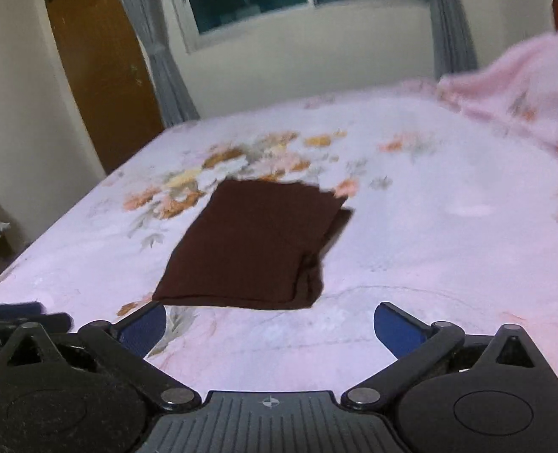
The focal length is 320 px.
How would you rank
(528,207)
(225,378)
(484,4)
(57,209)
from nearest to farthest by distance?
(225,378) < (528,207) < (484,4) < (57,209)

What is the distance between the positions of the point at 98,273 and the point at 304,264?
0.34 meters

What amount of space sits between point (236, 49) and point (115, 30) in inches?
37.35

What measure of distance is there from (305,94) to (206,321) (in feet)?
5.83

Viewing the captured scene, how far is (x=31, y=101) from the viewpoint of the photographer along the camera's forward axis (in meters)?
1.73

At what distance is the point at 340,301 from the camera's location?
0.29 m

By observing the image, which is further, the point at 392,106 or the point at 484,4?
the point at 484,4

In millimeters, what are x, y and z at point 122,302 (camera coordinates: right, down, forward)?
(-202, 98, 366)

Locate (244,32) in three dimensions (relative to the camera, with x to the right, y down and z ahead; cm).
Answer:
(-20.7, -120.3, 168.7)

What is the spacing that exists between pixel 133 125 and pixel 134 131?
4.4 cm

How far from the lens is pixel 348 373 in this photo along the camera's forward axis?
221mm

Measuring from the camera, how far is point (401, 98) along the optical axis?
0.86 m

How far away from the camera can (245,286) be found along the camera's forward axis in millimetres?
324

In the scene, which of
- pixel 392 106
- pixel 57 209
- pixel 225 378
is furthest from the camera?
pixel 57 209

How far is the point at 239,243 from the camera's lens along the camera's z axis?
0.39m

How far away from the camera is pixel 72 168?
7.140ft

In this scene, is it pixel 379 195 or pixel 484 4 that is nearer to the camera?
pixel 379 195

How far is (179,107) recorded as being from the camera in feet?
6.11

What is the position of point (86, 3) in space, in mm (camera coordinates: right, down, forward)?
(-1433, -1699, 1599)

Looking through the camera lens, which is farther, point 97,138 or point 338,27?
point 97,138

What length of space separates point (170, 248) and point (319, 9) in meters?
1.76

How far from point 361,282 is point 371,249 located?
52 mm

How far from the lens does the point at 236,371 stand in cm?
24.5
